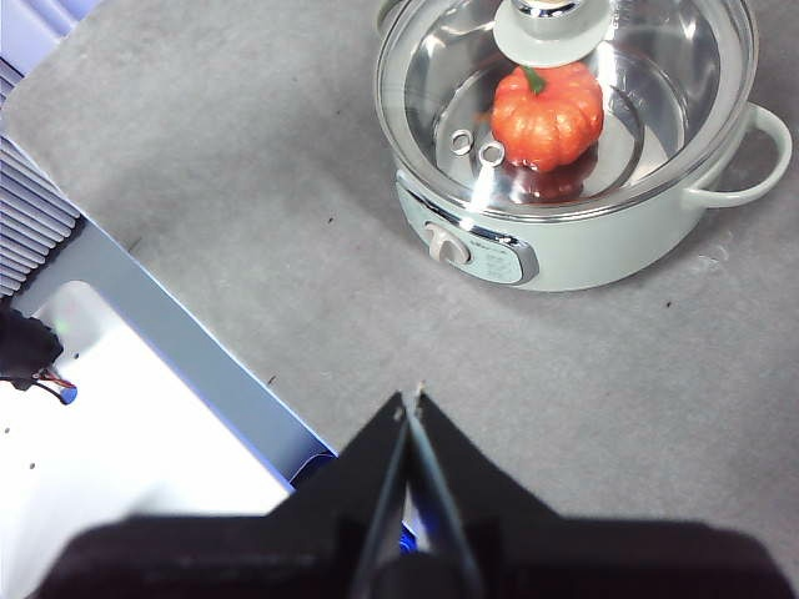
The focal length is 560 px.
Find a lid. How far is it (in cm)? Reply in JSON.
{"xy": [672, 63], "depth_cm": 41.7}
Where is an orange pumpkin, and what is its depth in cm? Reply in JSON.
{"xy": [547, 117], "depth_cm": 39.2}
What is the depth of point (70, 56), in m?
0.700
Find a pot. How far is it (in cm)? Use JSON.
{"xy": [581, 225], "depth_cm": 33.6}
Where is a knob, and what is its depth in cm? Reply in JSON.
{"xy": [445, 243], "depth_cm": 38.8}
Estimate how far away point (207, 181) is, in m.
0.581
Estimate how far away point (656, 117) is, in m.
0.450
